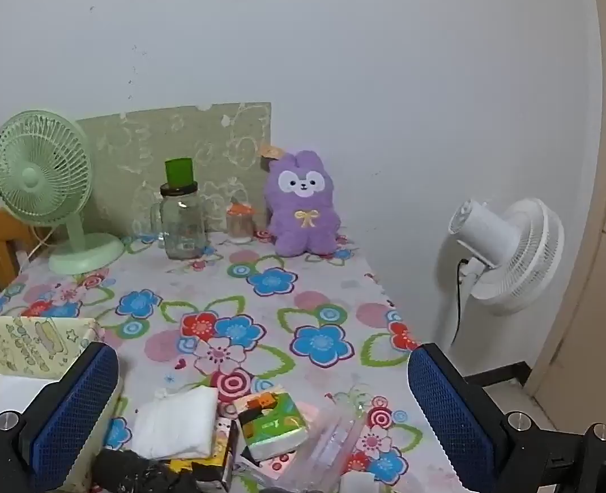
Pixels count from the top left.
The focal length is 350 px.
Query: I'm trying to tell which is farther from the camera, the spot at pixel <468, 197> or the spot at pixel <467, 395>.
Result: Farther: the spot at pixel <468, 197>
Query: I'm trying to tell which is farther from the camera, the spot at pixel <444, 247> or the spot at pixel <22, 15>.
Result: Farther: the spot at pixel <444, 247>
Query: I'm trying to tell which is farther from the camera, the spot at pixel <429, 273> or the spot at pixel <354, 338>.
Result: Farther: the spot at pixel <429, 273>
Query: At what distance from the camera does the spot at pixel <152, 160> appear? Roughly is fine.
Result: The spot at pixel <152, 160> sits about 69 centimetres away.
